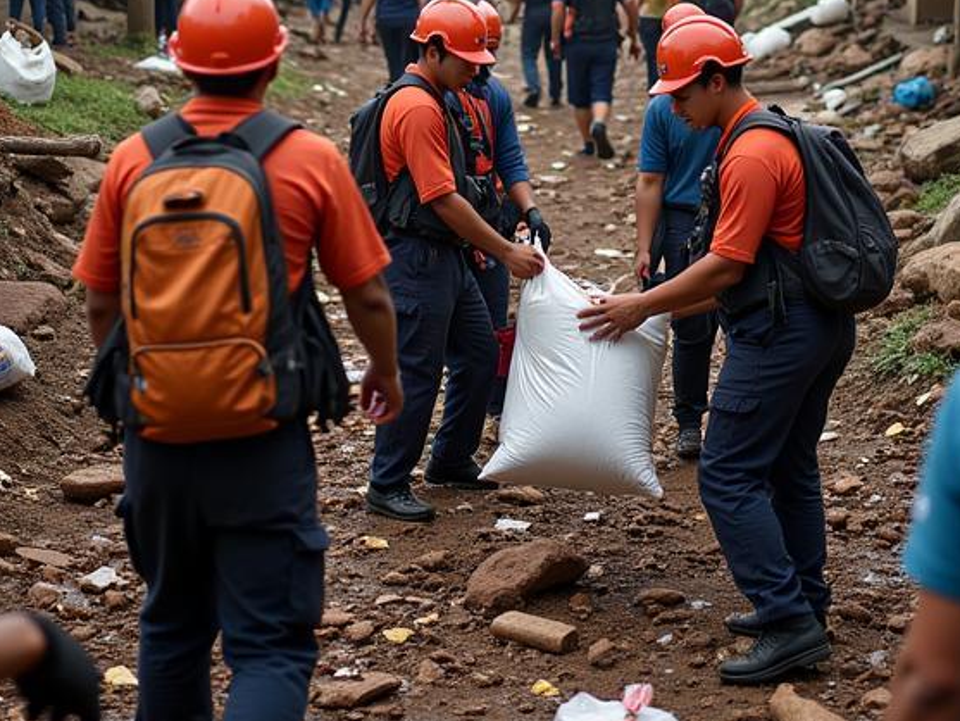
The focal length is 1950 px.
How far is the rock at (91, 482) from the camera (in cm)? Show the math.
Edge pixels: (60, 491), (123, 478)
Real size ≈ 24.9 cm
Apparent size = √((123 - 60)² + (491 - 478)²) = 64 px
Depth = focal length × real size / apparent size = 1950 × 24.9 / 64 = 758.7 cm
